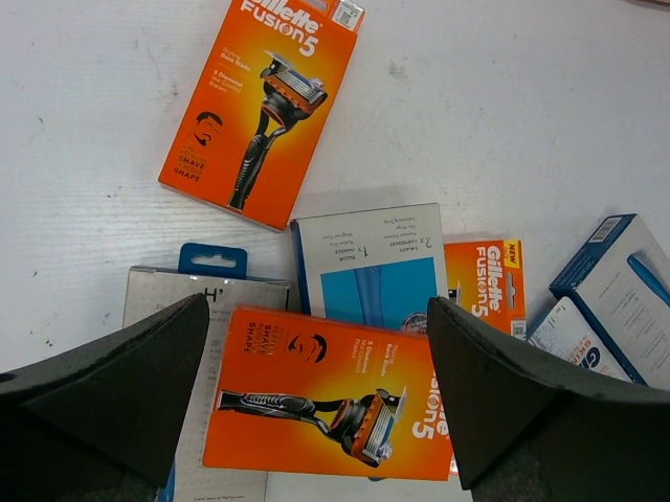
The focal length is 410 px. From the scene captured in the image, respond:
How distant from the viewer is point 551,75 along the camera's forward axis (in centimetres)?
42.3

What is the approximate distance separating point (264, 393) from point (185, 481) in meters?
0.10

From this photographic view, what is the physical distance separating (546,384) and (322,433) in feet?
0.73

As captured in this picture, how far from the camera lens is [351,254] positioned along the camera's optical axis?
29.7 centimetres

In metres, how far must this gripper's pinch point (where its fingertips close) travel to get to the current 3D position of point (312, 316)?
0.14

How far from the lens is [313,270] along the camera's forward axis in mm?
290

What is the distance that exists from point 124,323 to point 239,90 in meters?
0.19

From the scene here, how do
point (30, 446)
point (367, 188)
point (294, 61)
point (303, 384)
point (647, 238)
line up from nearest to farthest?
point (30, 446) < point (303, 384) < point (294, 61) < point (367, 188) < point (647, 238)

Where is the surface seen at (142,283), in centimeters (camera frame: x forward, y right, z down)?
(28.3, -13.1, 2.0)

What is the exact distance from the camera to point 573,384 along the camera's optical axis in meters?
0.07

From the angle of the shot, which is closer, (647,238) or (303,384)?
(303,384)

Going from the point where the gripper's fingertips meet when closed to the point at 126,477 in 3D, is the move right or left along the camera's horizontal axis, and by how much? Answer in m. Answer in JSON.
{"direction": "left", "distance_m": 0.041}

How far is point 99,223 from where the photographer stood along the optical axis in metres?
0.30

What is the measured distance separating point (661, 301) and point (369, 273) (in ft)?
1.10

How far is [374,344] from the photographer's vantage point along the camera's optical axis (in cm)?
27.8

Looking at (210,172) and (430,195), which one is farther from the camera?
(430,195)

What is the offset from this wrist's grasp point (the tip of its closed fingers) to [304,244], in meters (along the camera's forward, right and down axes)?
(0.139, -0.015, -0.025)

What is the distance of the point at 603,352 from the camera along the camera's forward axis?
15.71 inches

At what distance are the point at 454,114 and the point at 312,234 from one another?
0.20 metres

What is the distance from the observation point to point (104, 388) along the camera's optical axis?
81 millimetres

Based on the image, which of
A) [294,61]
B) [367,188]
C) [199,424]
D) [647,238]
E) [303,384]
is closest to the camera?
[303,384]

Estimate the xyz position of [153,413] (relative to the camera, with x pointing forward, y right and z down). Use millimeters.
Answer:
(103, -45, 40)

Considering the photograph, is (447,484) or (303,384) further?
(447,484)

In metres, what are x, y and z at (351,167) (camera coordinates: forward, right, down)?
(0.361, 0.016, -0.077)

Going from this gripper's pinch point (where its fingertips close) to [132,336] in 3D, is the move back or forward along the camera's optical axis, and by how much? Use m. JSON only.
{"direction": "back", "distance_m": 0.049}

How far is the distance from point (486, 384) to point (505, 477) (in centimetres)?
1.9

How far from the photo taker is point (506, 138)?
407mm
